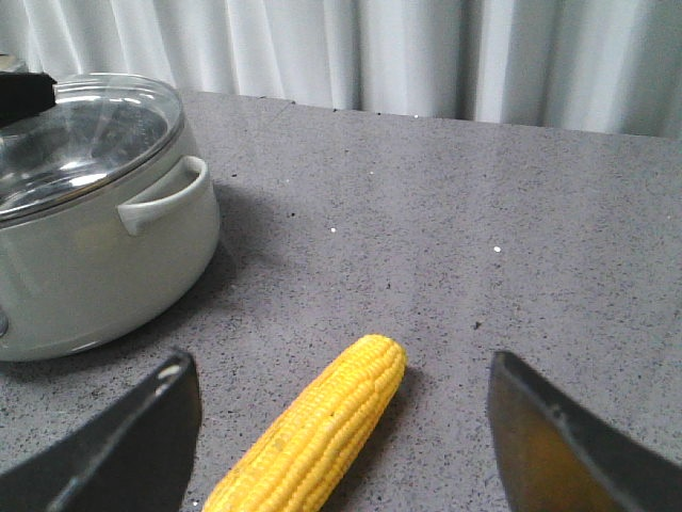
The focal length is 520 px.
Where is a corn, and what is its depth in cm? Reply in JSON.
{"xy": [290, 472], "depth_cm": 26.8}
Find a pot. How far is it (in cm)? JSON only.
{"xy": [110, 218], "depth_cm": 34.6}
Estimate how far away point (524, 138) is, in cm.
60.4
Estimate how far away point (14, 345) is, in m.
0.364
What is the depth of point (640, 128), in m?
0.620
